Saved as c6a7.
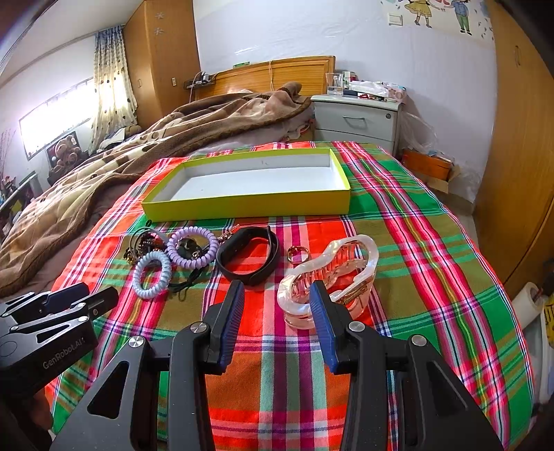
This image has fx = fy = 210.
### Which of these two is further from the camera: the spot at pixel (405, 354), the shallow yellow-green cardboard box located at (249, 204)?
The shallow yellow-green cardboard box located at (249, 204) is the more distant one.

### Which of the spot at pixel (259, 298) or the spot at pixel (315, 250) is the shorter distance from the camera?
The spot at pixel (259, 298) is the nearer one.

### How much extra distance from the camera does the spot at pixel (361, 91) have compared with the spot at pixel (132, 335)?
by 0.690 m

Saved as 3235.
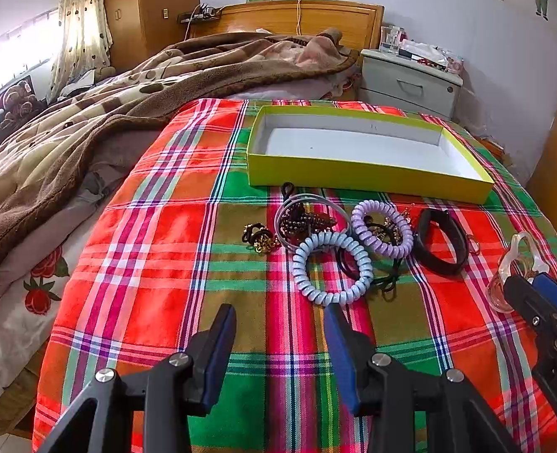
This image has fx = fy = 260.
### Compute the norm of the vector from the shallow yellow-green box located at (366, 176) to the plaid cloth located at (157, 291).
It's about 0.202 m.

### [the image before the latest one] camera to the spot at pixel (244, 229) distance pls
It's 0.213 m away.

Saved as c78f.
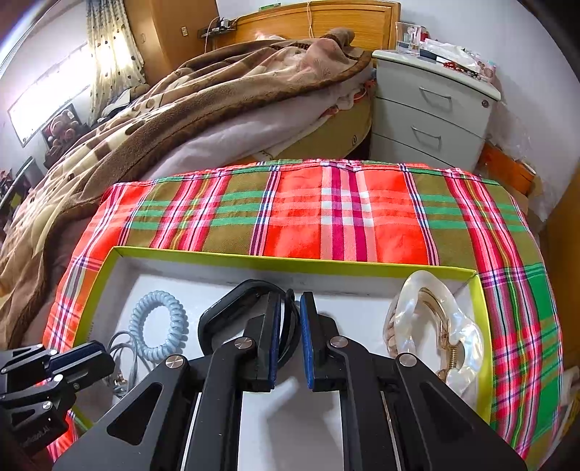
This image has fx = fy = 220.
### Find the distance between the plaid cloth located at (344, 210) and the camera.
Approximately 0.175 m.

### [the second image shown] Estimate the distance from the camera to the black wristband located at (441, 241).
The camera is 0.196 m from the black wristband located at (441, 241).

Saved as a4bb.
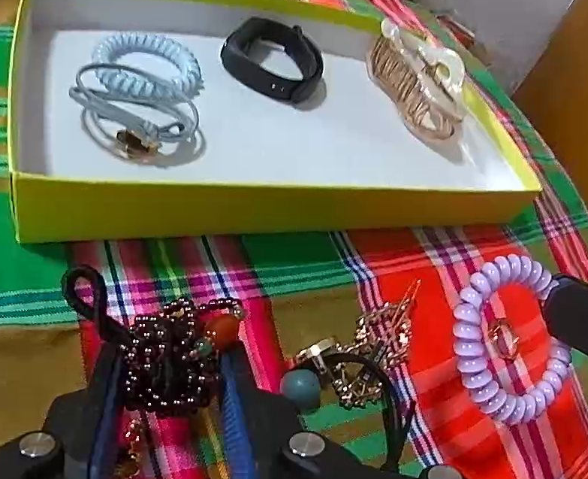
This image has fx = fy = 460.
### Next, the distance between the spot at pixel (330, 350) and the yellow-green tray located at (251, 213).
Roughly 0.056 m in a straight line.

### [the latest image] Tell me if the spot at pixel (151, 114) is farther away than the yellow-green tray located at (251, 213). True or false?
True

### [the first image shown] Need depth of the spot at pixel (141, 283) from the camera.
The depth is 0.190 m.

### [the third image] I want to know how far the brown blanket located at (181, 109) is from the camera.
About 0.363 m.

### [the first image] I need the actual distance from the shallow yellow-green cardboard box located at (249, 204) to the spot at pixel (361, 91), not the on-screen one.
I get 1.003 m.

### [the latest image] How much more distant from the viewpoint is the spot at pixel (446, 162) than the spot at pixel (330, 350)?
0.119 m, approximately.

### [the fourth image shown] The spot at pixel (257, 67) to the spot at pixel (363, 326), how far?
Close to 0.136 m.

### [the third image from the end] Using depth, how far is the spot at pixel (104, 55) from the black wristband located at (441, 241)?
Around 2.737 m, point to point.

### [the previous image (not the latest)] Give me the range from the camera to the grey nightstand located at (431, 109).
Somewhere near 0.470 m.

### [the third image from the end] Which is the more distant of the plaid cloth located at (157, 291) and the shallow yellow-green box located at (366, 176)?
The shallow yellow-green box sits farther back.

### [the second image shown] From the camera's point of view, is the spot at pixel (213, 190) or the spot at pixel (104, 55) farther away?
It would be the spot at pixel (104, 55).

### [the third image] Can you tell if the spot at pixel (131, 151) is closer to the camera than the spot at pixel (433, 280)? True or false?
False

